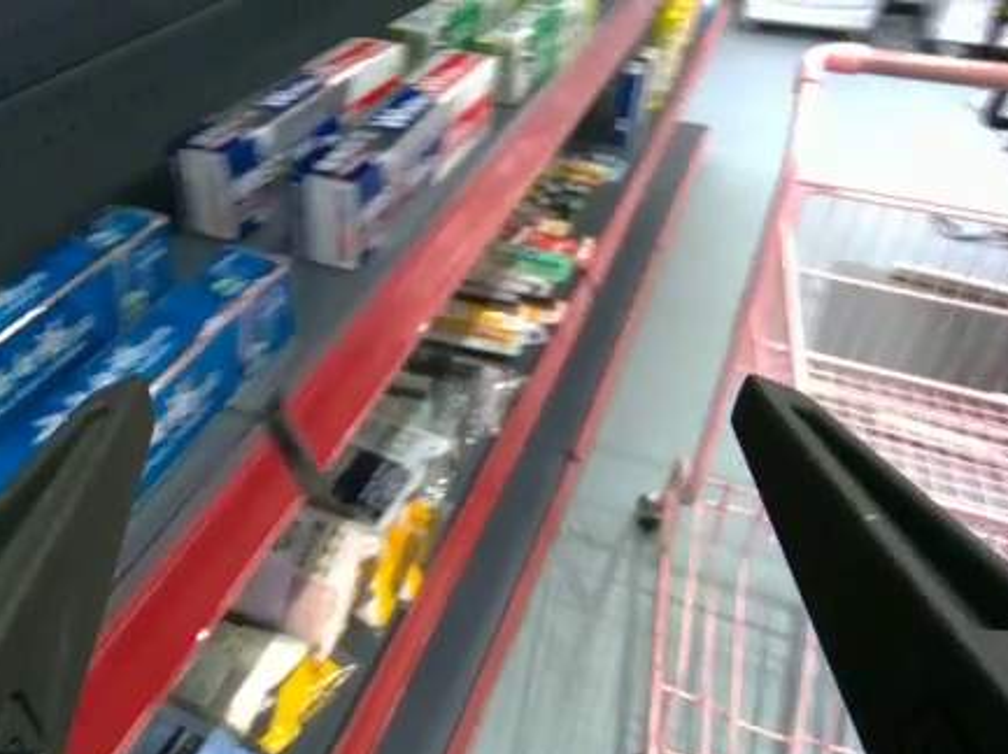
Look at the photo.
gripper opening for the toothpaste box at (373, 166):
5.8 cm
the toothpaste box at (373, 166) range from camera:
42.5 cm
